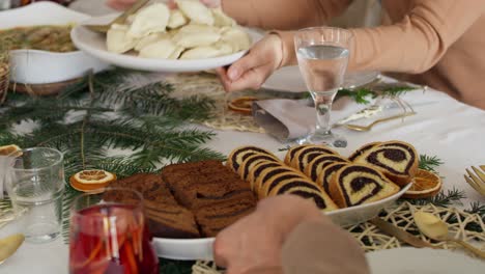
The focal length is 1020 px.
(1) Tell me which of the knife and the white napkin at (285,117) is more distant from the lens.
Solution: The white napkin.
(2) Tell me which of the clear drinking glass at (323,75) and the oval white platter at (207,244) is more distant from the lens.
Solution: The clear drinking glass.
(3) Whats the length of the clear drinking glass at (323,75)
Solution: 0.17 m.
